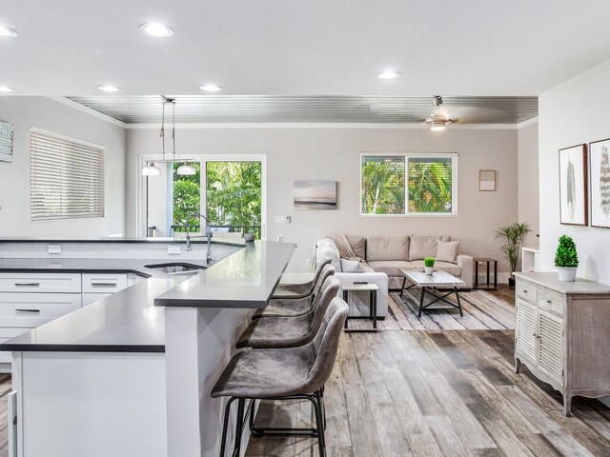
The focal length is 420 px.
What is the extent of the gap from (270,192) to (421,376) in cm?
466

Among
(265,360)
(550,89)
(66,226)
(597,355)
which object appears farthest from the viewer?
(66,226)

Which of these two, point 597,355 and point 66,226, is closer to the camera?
point 597,355

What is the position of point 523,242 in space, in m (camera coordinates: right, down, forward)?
(3.80, 0.24, 7.23)

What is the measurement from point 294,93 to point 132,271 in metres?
2.01

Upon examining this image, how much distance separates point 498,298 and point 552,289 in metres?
3.55

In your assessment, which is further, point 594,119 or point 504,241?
point 504,241

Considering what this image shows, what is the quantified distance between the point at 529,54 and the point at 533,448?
2.37 meters

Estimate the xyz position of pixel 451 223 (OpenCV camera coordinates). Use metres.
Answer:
(2.60, -0.09, 7.38)

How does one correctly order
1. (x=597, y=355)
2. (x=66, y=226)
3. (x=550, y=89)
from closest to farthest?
(x=597, y=355)
(x=550, y=89)
(x=66, y=226)

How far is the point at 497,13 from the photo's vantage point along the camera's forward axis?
2.11 metres

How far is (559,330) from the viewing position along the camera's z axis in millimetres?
2783

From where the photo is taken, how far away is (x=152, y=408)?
5.09ft

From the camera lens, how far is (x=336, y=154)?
730cm

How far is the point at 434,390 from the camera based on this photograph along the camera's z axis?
3055 millimetres

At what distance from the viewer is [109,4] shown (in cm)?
201

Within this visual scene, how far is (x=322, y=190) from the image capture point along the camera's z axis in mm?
7281

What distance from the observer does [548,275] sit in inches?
129

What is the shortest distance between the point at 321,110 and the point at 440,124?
1754 millimetres

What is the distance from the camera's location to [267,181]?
7312 millimetres

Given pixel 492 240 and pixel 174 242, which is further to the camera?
pixel 492 240

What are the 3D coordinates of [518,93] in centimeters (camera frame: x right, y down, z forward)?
(185, -117, 360)

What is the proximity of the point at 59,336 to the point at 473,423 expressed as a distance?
2.36 m
